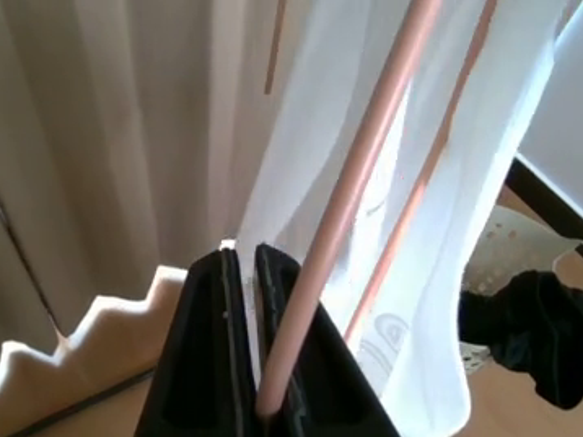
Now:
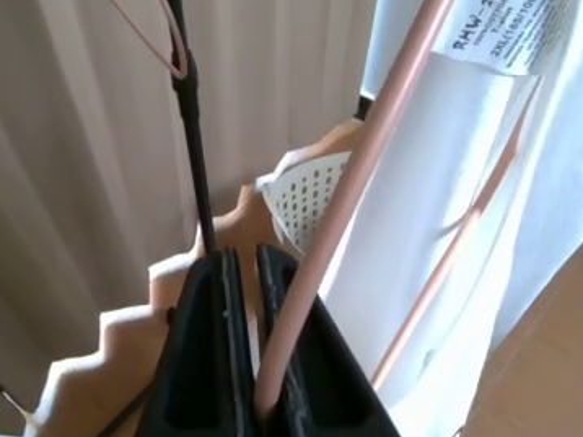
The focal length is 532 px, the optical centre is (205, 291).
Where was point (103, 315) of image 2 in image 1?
[160, 268]
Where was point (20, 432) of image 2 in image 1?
[50, 352]
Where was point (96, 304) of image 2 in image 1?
[159, 257]
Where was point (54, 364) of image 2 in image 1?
[99, 298]
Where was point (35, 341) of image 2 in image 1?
[90, 273]
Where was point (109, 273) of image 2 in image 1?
[181, 229]
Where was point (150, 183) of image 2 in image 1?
[249, 155]
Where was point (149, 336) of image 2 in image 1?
hidden
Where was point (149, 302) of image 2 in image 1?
hidden
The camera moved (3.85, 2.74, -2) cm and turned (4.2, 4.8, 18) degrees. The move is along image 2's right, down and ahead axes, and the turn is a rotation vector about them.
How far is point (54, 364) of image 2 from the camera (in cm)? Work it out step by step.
Match in image 1: (99, 298)
Lens distortion: small
With the camera's turn undone = (99, 298) rotated by (-4.2, -4.8, -18) degrees = (65, 377)
Disparity in y = 377 − 364 = 13 px
Pixels from centre = 377 − 291 = 86 px
Depth = (focal length × move down − pixels from centre × move ahead) / disparity = (532 × 2.74 − 86 × (-2)) / 13 = (1457.68 − (-172)) / 13 = 1629.68 / 13 = 125.4 cm
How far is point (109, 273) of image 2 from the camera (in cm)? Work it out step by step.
Match in image 1: (181, 229)
Lens distortion: small
With the camera's turn undone = (181, 229) rotated by (-4.2, -4.8, -18) degrees = (125, 285)
Disparity in x = 125 − 109 = 16 px
Pixels from centre = 125 − 205 = -80 px
Depth = (focal length × move right − pixels from centre × move ahead) / disparity = (532 × 3.85 − (-80) × (-2)) / 16 = (2048.2 − 160) / 16 = 1888.2 / 16 = 118.0 cm
